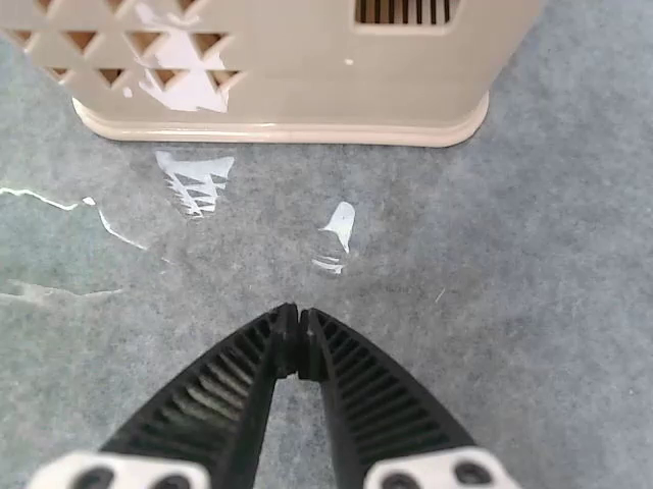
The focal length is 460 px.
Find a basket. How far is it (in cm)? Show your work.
Pixel: (306, 61)
Edge pixels: (49, 73), (498, 73)
Apparent span = 498 − 49 = 449 px
Physical span ≈ 13.0 cm
Distance = focal length × physical span / apparent span = 460 × 13.0 / 449 = 13.3 cm
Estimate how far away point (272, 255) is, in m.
0.160
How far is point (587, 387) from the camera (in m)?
0.148
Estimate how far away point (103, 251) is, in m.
0.161
